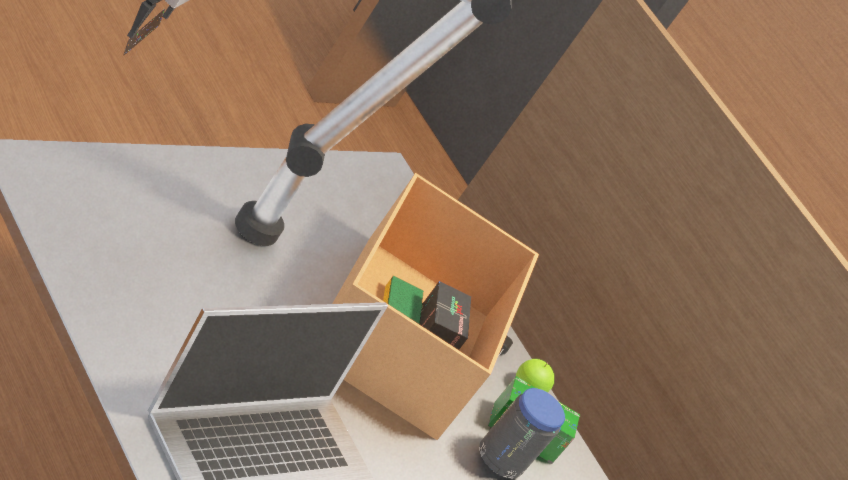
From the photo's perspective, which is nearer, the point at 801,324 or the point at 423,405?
the point at 423,405

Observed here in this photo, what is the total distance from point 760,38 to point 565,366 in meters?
3.276

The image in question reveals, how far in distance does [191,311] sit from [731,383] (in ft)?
3.284

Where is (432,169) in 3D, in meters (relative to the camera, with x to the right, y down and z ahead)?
(0.023, -0.187, 4.636)

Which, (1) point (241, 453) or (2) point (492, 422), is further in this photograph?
(2) point (492, 422)

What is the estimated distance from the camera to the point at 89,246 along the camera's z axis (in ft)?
9.001

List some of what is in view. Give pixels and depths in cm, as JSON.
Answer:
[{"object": "sponge", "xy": [404, 298], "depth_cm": 301.3}, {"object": "box", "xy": [447, 314], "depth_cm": 295.7}]

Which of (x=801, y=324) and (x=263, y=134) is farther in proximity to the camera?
(x=263, y=134)

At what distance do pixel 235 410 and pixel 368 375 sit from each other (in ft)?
0.880

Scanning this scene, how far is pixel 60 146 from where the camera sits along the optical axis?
288.0 cm

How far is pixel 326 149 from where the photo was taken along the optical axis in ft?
9.370

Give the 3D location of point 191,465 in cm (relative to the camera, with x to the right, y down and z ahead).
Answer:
(-33.4, 32.4, 250.6)

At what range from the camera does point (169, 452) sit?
98.54 inches

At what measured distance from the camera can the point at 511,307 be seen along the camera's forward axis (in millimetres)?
2932

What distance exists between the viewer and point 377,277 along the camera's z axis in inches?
120.73

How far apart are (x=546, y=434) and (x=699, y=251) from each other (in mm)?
569

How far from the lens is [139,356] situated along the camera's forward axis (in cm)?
262.7

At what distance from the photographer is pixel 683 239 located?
3.206 meters
